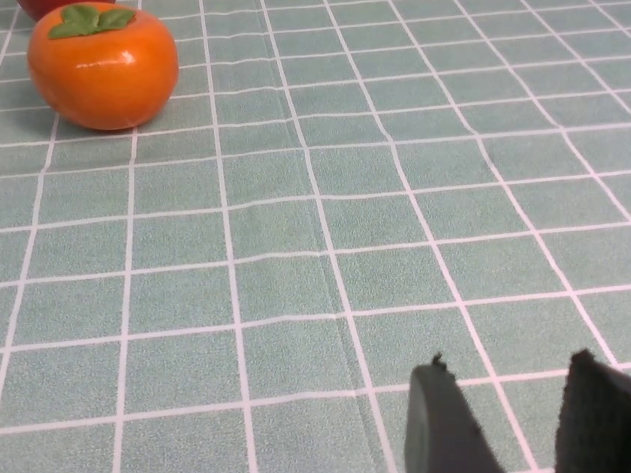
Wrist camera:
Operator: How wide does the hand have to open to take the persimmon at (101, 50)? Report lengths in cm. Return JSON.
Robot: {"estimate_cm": 8.3}
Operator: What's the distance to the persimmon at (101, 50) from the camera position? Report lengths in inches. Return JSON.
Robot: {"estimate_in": 14.4}
